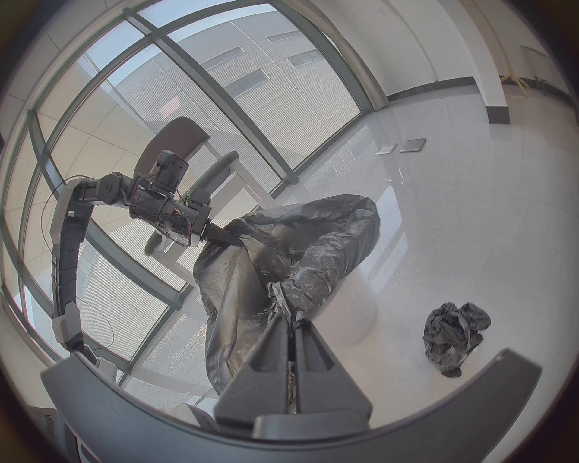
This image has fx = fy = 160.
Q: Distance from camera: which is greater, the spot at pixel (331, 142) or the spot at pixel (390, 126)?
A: the spot at pixel (331, 142)
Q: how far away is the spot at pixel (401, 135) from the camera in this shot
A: 0.74 meters
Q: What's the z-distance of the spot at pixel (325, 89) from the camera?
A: 1.34 meters
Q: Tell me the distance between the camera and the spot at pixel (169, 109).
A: 0.85 meters
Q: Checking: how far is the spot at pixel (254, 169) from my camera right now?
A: 1.26 meters
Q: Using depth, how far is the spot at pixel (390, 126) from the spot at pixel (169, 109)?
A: 1.76 meters
